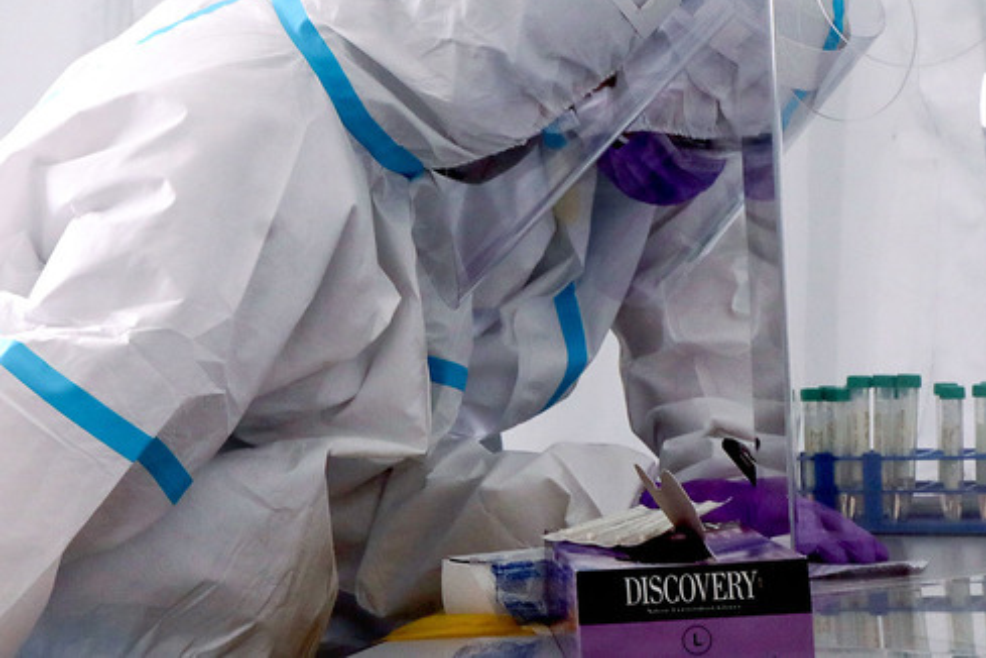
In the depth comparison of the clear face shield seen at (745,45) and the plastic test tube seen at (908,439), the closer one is the plastic test tube.
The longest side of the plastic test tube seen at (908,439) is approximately 0.11m.
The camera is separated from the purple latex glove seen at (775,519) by 1.71m.
